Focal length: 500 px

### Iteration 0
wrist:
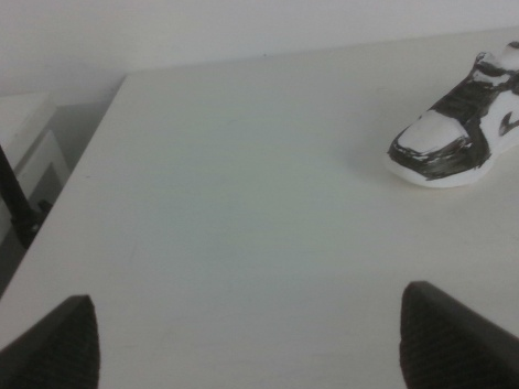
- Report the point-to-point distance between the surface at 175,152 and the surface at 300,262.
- Roughly 7.6 inches

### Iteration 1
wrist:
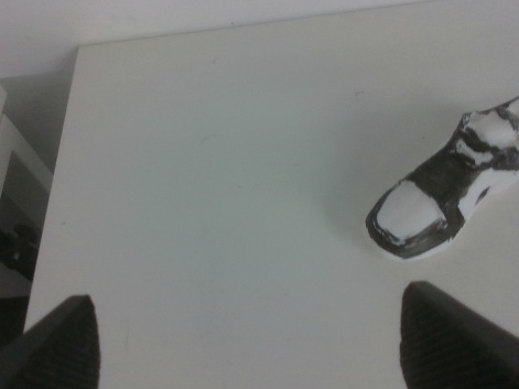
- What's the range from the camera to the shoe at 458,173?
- Roughly 14.0 inches
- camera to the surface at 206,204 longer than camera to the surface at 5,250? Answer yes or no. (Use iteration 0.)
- No
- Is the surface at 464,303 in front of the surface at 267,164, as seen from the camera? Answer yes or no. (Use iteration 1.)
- Yes
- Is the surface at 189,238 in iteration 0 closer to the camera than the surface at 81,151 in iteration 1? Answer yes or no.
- Yes
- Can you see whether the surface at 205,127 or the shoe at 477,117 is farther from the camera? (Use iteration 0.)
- The surface at 205,127
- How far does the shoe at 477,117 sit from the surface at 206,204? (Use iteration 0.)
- Roughly 8.1 inches
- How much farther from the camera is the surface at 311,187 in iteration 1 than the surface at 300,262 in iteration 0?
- 3.9 inches
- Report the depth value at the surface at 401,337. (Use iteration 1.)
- Roughly 4.8 inches
